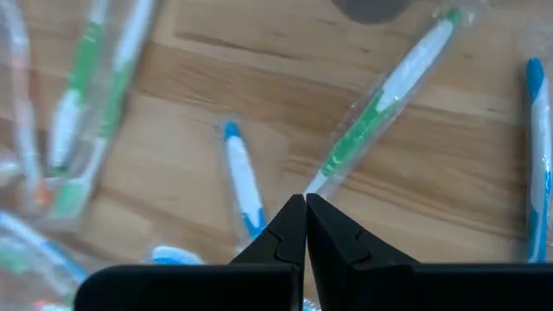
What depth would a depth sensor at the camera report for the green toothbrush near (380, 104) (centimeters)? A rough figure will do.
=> 16 cm.
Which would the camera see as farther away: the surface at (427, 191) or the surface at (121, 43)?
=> The surface at (121, 43).
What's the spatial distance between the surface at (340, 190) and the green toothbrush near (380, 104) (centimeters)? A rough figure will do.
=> 6 cm.
